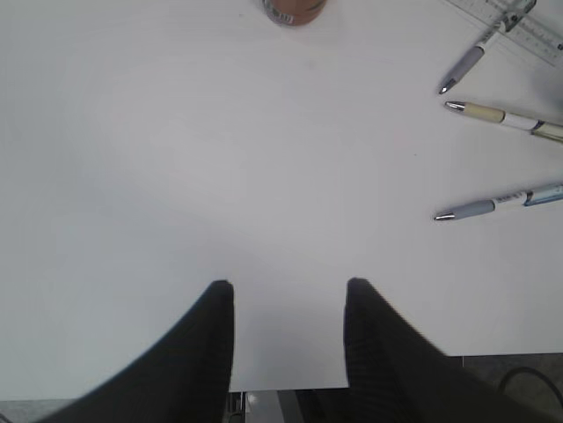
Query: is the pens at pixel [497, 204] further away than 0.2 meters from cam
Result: yep
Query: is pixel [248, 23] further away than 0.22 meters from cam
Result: yep
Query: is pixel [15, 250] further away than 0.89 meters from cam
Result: nope
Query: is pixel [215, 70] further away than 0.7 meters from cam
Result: nope
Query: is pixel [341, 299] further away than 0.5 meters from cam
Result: nope
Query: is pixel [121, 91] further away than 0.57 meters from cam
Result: nope
